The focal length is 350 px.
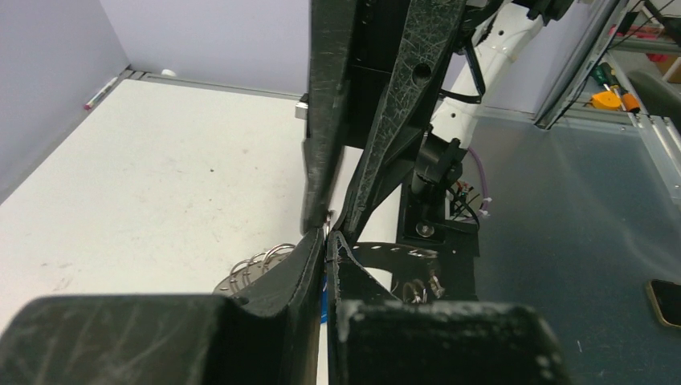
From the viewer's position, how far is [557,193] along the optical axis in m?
0.651

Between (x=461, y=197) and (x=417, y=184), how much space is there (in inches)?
4.03

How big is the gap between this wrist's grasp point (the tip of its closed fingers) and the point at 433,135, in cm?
40.8

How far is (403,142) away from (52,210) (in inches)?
27.75

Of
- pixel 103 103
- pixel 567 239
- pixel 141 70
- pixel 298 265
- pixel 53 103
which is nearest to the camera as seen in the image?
pixel 298 265

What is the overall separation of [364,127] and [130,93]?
0.835 meters

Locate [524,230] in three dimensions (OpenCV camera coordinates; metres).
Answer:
(0.322, 0.058, 0.599)

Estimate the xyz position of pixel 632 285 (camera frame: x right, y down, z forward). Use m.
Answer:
(0.462, 0.140, 0.540)

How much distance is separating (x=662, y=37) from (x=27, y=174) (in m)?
1.675

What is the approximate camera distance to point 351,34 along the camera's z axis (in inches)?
5.85

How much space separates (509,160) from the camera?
2.309 ft

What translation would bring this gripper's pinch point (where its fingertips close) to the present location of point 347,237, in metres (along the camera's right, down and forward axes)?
(0.009, 0.001, 0.006)

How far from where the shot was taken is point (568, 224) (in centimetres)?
60.9

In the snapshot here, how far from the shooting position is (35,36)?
0.671 m

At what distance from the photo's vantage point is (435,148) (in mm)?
514

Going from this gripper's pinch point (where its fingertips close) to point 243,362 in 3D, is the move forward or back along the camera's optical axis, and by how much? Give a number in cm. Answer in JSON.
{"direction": "back", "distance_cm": 10.5}

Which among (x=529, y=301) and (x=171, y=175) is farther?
(x=171, y=175)

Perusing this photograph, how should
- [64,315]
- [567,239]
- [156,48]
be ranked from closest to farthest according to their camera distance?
1. [64,315]
2. [567,239]
3. [156,48]

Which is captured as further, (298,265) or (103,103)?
(103,103)

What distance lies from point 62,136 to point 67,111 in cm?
6.9

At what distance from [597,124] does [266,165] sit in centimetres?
74.2

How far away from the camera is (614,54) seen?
1.008 metres

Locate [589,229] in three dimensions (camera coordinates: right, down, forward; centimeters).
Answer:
(44.0, 5.8, 60.4)

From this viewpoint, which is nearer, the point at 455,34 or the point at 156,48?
the point at 455,34

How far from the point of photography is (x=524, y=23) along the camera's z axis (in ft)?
1.414

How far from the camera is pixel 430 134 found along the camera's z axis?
1.692 feet

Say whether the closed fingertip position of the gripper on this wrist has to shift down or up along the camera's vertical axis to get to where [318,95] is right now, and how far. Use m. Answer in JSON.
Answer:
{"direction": "up", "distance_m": 0.061}
